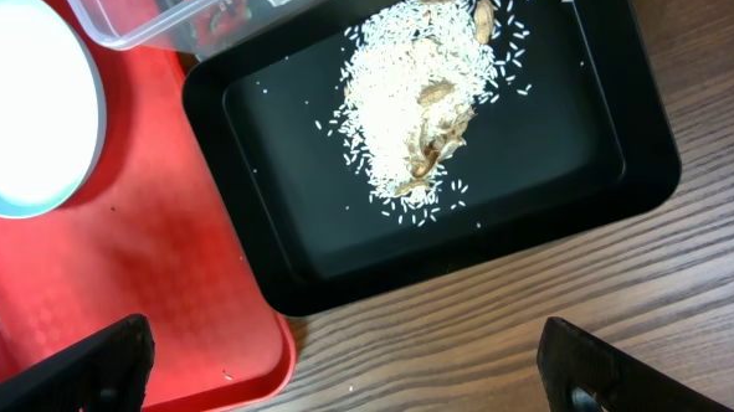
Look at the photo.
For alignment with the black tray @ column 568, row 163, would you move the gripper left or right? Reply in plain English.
I'm going with right.

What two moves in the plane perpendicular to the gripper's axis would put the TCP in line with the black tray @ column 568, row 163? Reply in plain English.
Shift 148 mm to the right and 25 mm down.

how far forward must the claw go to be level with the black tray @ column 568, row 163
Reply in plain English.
Still 181 mm.

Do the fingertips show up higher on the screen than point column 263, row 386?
Yes.

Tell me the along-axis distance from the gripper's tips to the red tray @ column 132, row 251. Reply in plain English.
Estimated 213 mm.

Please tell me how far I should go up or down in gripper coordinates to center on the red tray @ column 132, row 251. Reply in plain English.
The gripper's vertical error to the red tray @ column 132, row 251, expressed in its own frame, is 119 mm down.

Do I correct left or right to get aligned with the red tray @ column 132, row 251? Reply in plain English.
Looks like left.

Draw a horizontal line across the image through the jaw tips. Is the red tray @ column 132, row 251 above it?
Yes.

